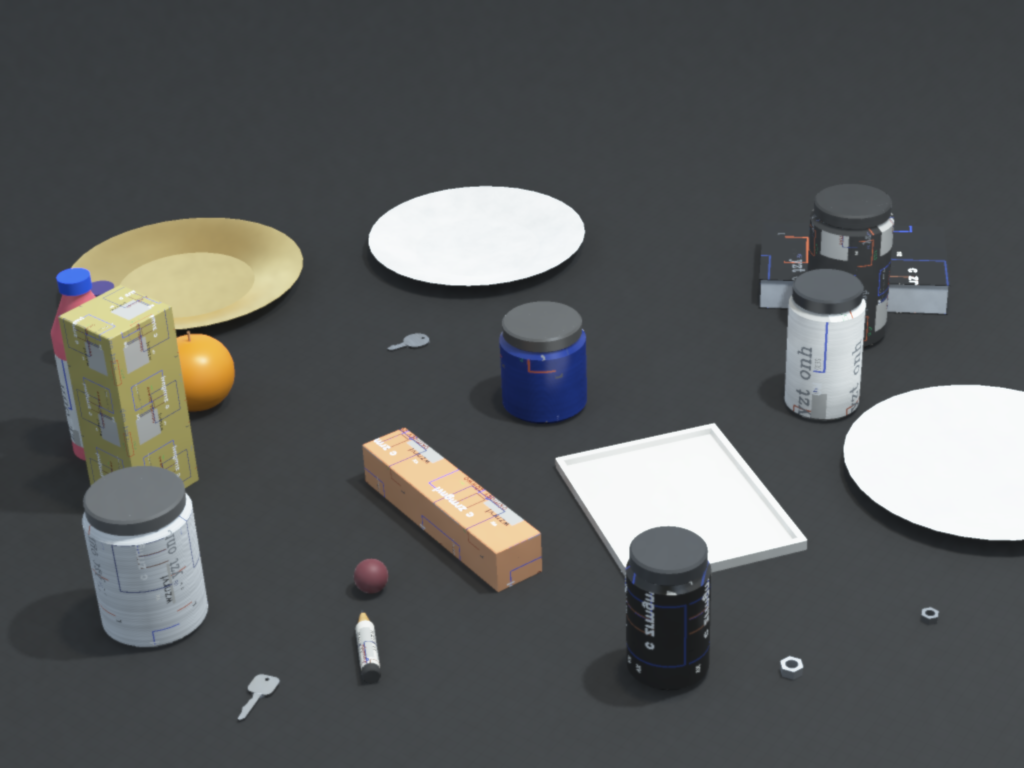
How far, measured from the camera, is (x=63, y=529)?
1673 mm

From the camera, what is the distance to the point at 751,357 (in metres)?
1.880

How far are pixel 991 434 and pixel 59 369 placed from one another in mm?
869

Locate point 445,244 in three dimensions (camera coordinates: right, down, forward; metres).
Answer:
(-0.075, -0.158, 2.110)

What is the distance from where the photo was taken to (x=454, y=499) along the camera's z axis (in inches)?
63.63

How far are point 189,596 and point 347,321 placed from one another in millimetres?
525

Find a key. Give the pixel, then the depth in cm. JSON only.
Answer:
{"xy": [258, 691], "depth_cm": 146.9}

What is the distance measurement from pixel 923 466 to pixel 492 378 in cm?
43.7

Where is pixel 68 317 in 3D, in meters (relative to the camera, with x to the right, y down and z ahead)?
(-0.387, -0.058, 1.623)

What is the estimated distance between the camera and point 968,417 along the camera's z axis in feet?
5.759

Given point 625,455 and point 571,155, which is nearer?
point 625,455

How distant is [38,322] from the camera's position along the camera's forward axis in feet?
6.566

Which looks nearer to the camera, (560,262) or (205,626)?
(205,626)

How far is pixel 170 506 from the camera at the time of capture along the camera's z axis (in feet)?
4.836

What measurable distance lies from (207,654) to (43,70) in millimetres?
1355

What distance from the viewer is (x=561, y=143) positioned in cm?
234.2

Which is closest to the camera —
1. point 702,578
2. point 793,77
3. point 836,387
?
point 702,578

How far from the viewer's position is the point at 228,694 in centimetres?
147.3

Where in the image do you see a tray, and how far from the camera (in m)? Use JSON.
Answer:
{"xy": [681, 495], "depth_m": 1.674}
